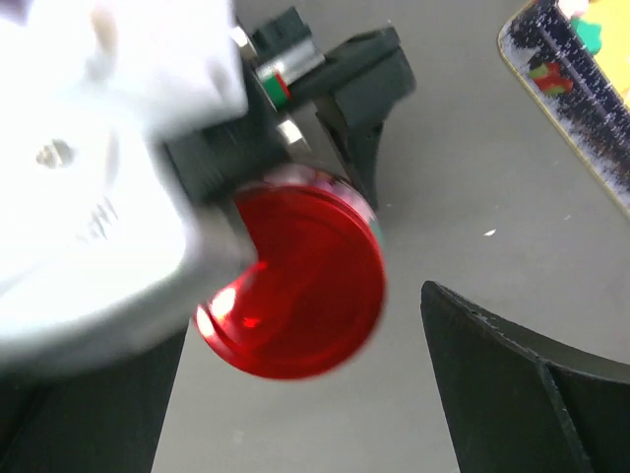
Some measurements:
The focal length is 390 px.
Question: What is the distance between pixel (x=123, y=297) and pixel (x=301, y=282), measured point to point? Give it in cm. Just the number.
Answer: 7.7

Question: Tell me the distance between the camera and pixel (x=411, y=282). Give it in cm. Just the number.
Answer: 25.8

Question: Do you think pixel (x=301, y=282) or pixel (x=379, y=327) is closer to the camera?
Answer: pixel (x=301, y=282)

